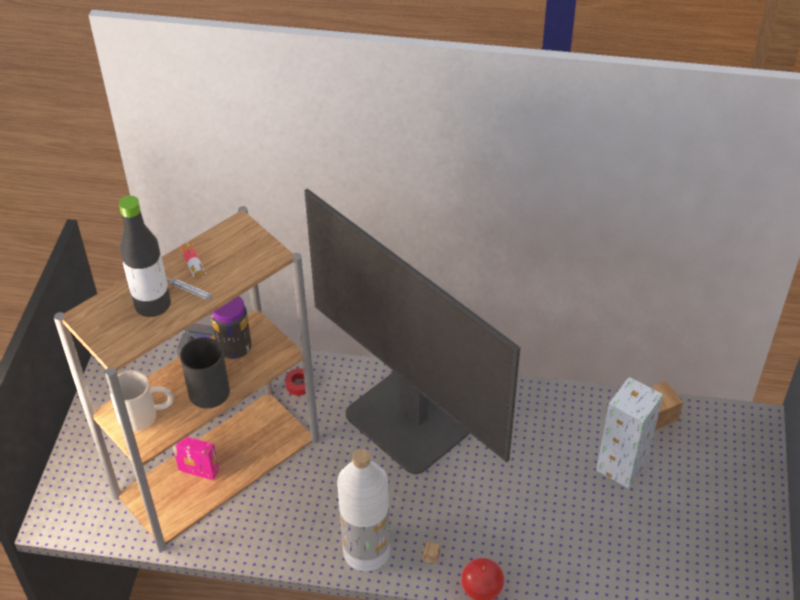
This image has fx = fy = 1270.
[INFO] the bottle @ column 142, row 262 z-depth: 6ft.
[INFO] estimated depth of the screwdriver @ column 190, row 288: 7ft.
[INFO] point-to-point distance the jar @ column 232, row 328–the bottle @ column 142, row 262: 1ft.
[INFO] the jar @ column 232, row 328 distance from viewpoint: 7ft.
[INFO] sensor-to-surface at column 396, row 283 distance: 8ft.
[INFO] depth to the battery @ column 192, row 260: 7ft.
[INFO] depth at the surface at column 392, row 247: 10ft.
